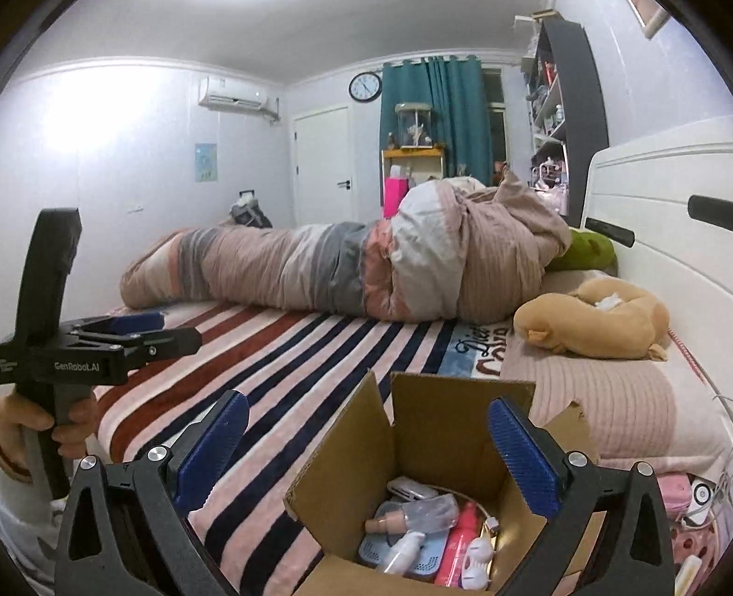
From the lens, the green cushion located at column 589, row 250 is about 25 inches away.
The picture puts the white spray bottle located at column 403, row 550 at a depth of 7 inches.
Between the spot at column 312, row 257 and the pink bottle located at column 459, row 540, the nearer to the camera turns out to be the pink bottle located at column 459, row 540.
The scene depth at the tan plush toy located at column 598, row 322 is 14 inches.
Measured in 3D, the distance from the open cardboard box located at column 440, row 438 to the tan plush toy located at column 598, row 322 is 14 inches.
